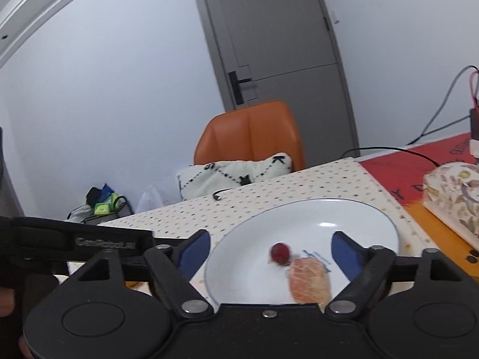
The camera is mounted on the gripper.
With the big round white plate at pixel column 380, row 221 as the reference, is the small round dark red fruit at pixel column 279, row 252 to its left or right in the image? Left.
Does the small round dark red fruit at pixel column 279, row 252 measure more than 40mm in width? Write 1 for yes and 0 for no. 0
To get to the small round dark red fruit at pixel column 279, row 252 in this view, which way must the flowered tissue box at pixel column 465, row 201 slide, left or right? Left.
